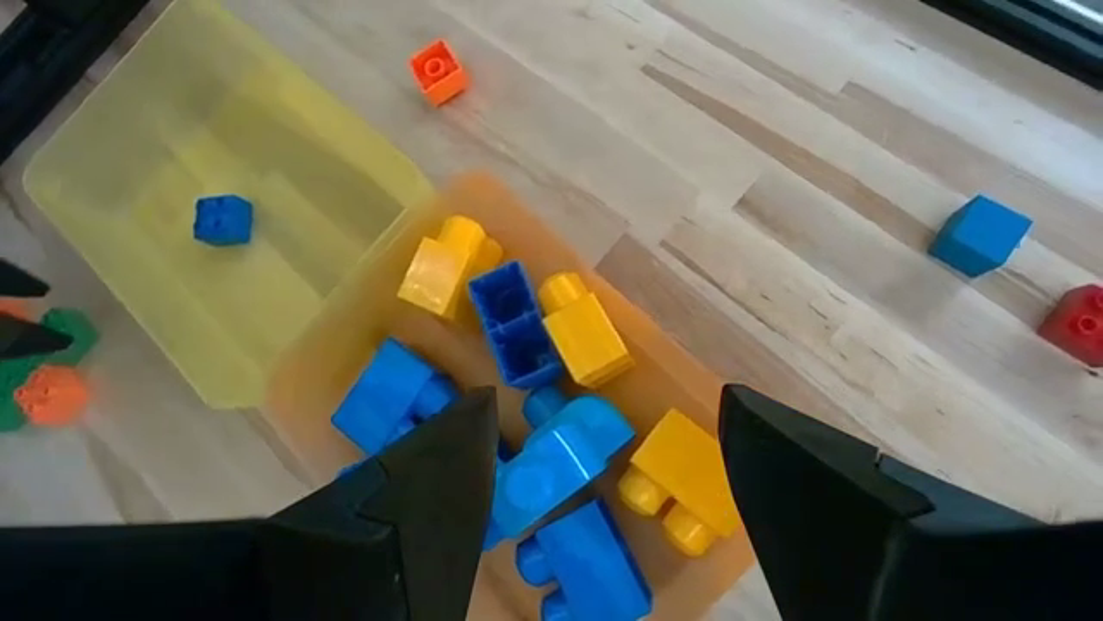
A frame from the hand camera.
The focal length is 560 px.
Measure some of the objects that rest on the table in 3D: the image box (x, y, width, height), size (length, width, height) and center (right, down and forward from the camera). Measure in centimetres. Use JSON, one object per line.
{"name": "red toy block", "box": [410, 40, 59, 67], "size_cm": [3.6, 3.3, 2.2], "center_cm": [-8.0, -17.0, 40.7]}

